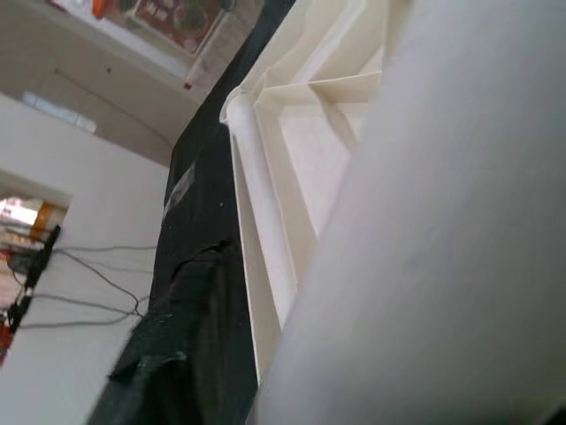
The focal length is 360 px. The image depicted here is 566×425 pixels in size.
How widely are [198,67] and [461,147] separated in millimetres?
1061

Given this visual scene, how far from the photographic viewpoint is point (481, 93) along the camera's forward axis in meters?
0.064

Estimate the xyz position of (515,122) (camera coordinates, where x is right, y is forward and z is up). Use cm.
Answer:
(3.9, 6.1, 1.4)

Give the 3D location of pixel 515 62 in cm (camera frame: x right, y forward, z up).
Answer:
(4.0, 6.3, 2.6)

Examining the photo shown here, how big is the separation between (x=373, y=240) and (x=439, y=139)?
0.022 metres

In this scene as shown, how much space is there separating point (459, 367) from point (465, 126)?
0.041 metres

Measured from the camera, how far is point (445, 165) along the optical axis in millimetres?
63

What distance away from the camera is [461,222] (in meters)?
0.060

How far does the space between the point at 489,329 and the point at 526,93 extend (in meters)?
0.040

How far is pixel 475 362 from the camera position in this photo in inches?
2.31

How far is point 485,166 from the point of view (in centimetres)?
6.1

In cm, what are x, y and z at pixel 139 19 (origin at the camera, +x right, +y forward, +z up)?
(-38.3, 94.4, 49.6)

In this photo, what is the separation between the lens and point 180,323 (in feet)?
0.221

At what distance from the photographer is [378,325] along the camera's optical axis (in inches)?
2.42

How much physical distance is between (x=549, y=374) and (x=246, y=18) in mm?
1012

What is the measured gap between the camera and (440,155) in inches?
2.54

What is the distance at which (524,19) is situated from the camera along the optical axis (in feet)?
0.212
